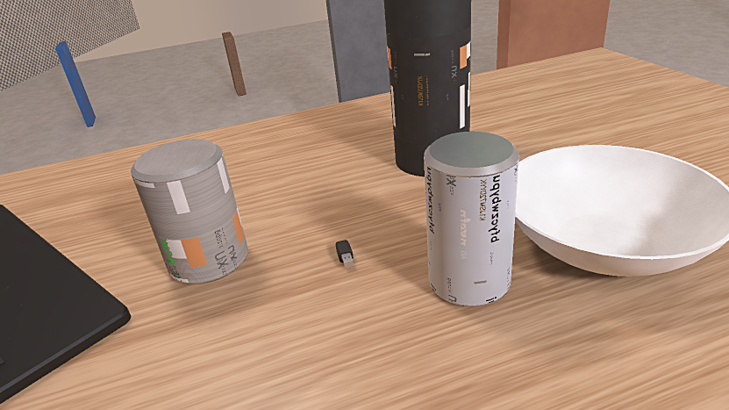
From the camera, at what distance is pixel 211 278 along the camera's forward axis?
17.82 inches

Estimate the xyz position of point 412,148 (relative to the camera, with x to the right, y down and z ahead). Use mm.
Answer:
(54, -62, 571)

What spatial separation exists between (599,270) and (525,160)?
140 mm

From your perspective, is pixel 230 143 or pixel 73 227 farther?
pixel 230 143

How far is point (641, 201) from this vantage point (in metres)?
0.475

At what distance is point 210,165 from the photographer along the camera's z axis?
1.360 feet

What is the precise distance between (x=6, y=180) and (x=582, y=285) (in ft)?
2.321

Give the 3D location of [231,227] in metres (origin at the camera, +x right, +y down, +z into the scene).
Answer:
(-0.116, 0.020, 0.449)

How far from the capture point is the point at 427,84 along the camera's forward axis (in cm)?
52.5

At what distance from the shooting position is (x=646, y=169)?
47.9cm

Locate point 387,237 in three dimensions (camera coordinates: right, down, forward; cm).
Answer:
(2.2, 3.1, 49.0)

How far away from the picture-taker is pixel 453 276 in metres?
0.385

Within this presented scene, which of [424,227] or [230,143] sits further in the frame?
[230,143]

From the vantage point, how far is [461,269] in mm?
378

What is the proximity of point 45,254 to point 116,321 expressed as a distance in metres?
0.149

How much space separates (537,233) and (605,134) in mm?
308

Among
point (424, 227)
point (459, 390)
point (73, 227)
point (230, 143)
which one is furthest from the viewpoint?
point (230, 143)

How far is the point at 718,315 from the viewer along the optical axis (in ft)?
1.209

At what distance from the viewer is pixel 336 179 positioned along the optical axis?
1.963 feet

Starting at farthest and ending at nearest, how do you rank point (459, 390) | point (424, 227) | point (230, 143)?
point (230, 143), point (424, 227), point (459, 390)

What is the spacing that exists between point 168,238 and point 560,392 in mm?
318

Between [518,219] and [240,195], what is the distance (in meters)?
0.320
